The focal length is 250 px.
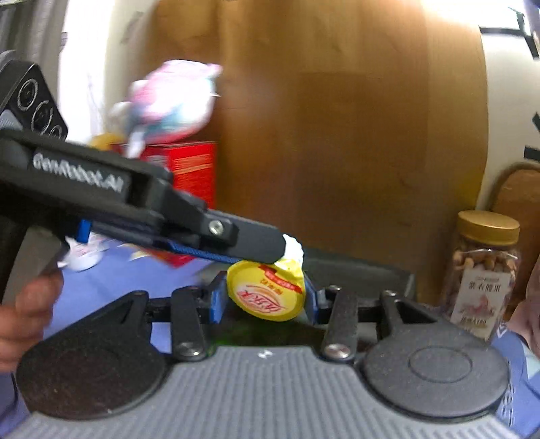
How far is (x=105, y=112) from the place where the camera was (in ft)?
1.927

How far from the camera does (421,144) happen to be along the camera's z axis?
0.269m

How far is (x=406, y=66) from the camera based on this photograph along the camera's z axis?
240 millimetres

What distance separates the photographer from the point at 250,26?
326 millimetres

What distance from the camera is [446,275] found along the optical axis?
0.842 ft

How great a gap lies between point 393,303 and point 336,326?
0.028 metres

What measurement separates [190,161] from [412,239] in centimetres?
34.7

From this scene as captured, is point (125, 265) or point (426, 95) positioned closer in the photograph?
point (426, 95)

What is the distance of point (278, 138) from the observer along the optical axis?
0.375 m

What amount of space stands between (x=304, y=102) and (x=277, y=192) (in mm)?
150

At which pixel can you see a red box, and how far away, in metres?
[189, 165], 0.355 metres

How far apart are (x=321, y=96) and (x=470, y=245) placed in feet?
0.895

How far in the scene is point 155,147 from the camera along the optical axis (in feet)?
1.090

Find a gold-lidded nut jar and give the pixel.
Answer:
(483, 270)

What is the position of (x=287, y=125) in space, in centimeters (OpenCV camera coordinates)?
(3.6, -13.7, 36.0)

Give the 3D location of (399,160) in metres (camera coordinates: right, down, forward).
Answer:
(0.182, -0.075, 0.294)

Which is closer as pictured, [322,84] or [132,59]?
[322,84]

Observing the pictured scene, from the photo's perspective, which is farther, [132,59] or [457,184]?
[132,59]

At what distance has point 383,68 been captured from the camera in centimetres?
25.7
